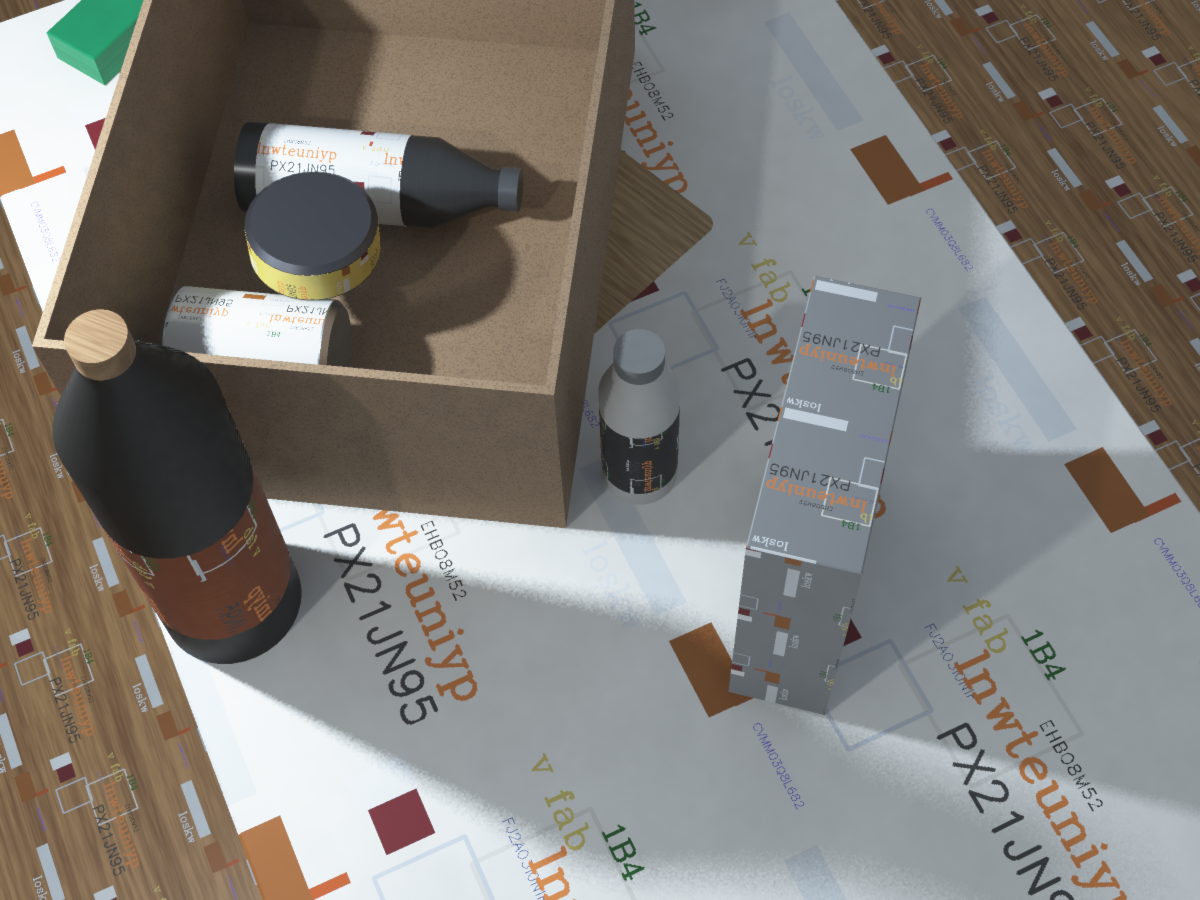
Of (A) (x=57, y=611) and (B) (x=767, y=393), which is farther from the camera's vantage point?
(A) (x=57, y=611)

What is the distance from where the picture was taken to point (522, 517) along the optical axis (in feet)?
3.65

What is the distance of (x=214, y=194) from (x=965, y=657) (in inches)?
24.21

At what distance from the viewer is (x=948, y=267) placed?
3.964ft

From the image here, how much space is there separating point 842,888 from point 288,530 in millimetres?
412

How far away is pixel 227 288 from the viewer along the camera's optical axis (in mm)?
1210

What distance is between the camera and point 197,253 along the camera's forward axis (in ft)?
4.02

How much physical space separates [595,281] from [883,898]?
436 mm

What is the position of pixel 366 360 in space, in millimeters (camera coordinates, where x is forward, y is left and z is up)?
(1179, 158, 61)

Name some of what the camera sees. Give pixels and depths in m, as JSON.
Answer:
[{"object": "box", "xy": [820, 492], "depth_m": 0.896}]

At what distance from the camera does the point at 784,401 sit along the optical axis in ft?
3.02

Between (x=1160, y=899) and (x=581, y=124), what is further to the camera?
(x=581, y=124)

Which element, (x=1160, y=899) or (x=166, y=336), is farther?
(x=166, y=336)

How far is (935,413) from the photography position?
3.784 feet

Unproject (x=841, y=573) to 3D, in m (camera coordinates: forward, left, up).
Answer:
(0.879, -0.122, -0.062)

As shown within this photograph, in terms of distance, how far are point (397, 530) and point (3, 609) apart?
1065 mm

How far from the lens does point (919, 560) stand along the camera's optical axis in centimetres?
110.3

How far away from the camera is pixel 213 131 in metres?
1.26
